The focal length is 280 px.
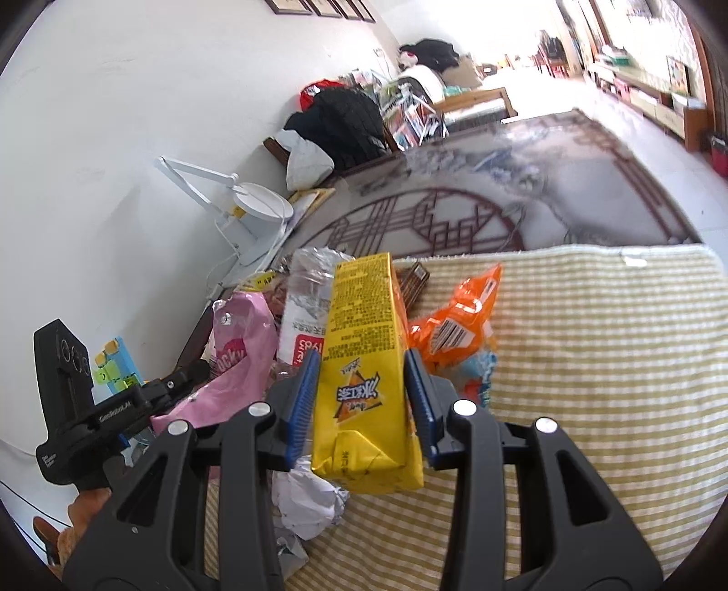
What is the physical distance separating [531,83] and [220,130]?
4311 mm

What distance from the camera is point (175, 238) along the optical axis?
21.70 inches

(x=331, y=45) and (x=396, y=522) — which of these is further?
(x=331, y=45)

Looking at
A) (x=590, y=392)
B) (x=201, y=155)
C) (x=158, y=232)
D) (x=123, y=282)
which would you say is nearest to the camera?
(x=590, y=392)

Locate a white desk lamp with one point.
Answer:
(255, 205)

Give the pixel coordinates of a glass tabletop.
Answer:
[501,200]

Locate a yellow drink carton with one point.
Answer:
(364, 364)

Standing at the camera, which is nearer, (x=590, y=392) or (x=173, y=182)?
(x=590, y=392)

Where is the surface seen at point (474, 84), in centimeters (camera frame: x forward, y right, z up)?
(228.6, 122.1, 218.2)

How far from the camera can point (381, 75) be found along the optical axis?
5.262 feet

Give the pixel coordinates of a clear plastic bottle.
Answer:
(305, 309)

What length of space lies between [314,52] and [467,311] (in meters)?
1.590

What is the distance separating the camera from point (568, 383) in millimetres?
153

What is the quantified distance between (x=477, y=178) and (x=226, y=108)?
780 millimetres

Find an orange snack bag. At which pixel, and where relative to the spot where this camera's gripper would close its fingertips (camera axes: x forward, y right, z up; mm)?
(460, 328), offset (44, 62, 8)

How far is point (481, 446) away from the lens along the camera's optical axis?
0.057 meters

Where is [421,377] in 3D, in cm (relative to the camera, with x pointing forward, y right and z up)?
(9.2, 2.1, -3.2)

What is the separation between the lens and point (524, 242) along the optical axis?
264 mm

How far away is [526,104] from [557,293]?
3.370m

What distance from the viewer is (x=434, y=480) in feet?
0.521

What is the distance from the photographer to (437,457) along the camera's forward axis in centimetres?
6.2

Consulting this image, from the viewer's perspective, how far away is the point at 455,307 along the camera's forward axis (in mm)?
188
